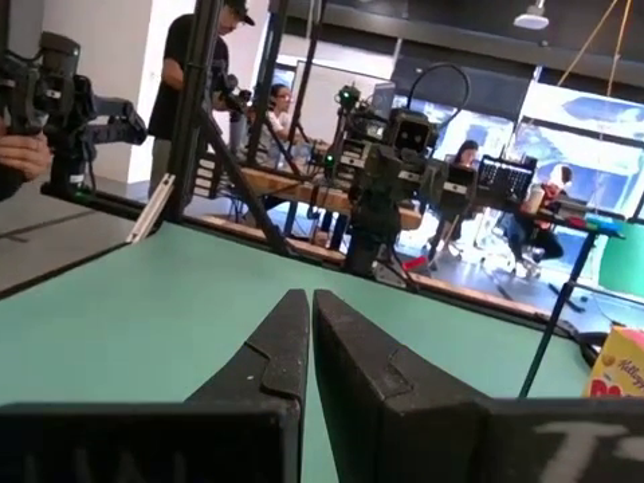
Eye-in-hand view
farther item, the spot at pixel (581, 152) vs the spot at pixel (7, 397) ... spot at pixel (581, 152)
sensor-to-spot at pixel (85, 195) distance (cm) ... 83
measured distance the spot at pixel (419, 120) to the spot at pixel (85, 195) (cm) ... 64
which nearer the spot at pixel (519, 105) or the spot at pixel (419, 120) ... spot at pixel (419, 120)
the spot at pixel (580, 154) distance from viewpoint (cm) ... 426
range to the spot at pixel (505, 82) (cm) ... 422
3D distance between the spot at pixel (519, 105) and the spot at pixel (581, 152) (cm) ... 70
